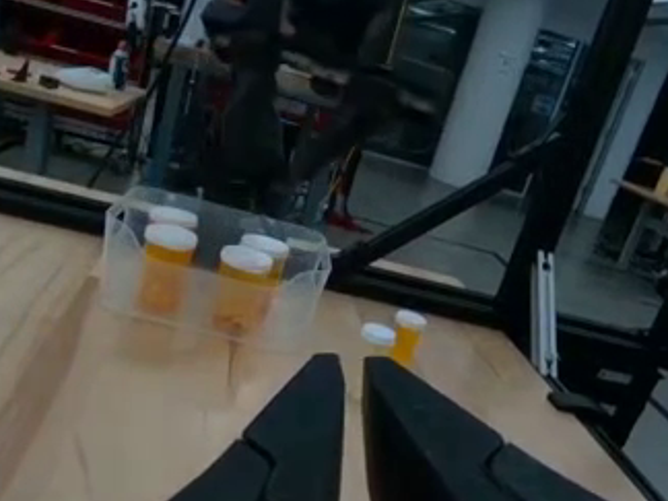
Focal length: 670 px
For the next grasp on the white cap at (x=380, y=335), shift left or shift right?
right

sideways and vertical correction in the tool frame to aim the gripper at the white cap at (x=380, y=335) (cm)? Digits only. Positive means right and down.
(5, 17)

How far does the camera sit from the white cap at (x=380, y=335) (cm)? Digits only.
52

